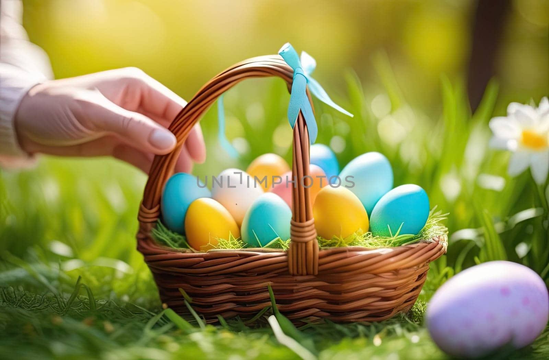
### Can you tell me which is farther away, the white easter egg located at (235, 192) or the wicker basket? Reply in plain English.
The white easter egg is more distant.

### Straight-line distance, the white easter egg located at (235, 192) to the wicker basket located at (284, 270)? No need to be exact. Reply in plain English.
Straight line: 11 cm.

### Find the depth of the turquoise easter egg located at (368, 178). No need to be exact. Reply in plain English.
Approximately 57 cm.

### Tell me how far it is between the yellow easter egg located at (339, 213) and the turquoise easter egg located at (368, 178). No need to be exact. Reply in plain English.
7 cm or so.

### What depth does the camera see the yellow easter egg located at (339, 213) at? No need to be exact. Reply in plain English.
Around 52 cm.

